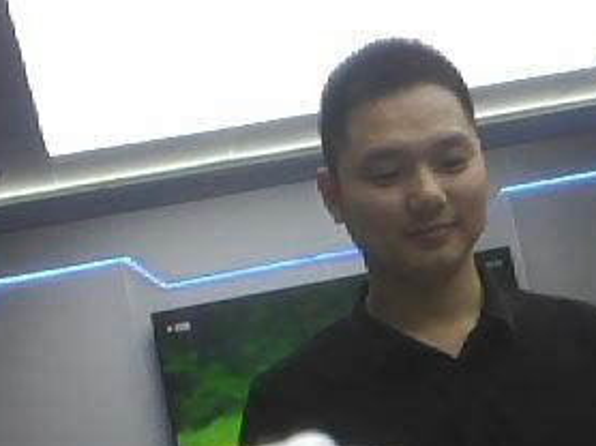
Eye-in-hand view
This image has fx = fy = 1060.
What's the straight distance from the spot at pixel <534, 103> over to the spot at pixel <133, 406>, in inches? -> 85.9 in.
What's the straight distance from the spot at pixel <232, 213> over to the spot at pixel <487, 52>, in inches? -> 57.5 in.
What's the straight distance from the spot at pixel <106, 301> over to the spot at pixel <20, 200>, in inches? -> 22.4 in.
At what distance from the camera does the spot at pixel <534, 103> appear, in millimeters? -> 4665 mm.
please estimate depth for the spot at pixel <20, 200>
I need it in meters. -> 4.550 m.
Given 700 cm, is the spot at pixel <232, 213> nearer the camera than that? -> Yes.
